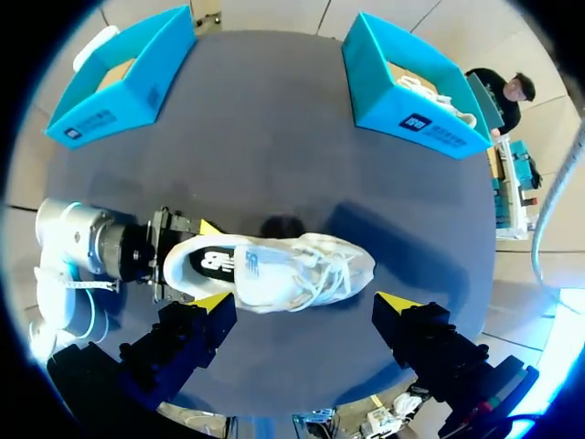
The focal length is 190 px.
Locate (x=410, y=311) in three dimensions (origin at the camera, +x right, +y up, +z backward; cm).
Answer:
(5.4, -4.4, -8.0)

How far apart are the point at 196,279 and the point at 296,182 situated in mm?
212

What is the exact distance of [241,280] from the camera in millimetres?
172

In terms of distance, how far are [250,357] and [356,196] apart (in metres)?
0.350

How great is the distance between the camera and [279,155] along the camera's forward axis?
306mm

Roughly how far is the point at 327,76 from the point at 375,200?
0.984 ft

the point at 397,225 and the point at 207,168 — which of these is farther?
the point at 397,225

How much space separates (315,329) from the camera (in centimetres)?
30.6

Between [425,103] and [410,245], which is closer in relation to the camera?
[425,103]

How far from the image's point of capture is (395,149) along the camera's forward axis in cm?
35.9

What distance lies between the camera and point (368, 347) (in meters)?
0.329

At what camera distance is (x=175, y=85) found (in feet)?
0.862

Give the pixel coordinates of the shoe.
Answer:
(275, 275)

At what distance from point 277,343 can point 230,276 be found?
152mm

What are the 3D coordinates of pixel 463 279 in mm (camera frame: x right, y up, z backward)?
(467, -160, -406)

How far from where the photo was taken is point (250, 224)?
0.958 ft

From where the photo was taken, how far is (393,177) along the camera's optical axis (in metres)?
0.354

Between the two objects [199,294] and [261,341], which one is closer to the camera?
[199,294]
